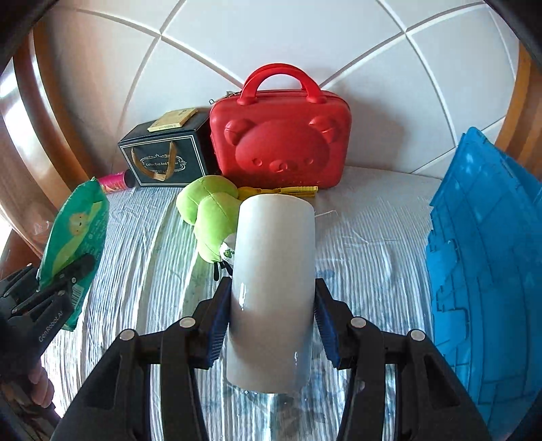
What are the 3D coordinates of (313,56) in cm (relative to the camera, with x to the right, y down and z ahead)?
(10.0, -40.3, 35.5)

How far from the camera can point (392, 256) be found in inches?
15.65

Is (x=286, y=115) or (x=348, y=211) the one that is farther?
(x=348, y=211)

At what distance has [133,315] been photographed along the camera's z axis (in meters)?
0.346

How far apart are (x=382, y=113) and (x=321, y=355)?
1.940ft

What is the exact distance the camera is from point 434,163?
524mm

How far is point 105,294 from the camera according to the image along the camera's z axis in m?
0.372

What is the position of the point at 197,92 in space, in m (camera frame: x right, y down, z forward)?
(-0.194, -0.365, 0.442)

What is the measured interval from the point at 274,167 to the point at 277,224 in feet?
1.122

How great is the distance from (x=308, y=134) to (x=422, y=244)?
1.219 feet

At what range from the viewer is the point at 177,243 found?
449 mm

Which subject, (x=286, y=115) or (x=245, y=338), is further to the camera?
(x=286, y=115)

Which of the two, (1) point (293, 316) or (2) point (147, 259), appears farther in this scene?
(2) point (147, 259)

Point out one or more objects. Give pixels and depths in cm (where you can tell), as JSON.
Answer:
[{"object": "dark gift box", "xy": [166, 159], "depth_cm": 48.1}, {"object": "red bear-faced case", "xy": [281, 142], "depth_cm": 37.9}, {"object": "yellow clip", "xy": [291, 192]}, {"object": "green plush toy", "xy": [212, 217], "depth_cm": 36.1}, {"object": "small yellow box", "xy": [174, 119], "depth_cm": 43.4}, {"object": "blue plastic crate", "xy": [484, 288]}]

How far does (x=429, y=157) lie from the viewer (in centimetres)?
51.3

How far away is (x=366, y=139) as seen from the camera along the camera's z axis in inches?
20.44

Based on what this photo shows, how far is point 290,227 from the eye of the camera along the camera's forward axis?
103 millimetres

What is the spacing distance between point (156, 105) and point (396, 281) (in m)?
0.763
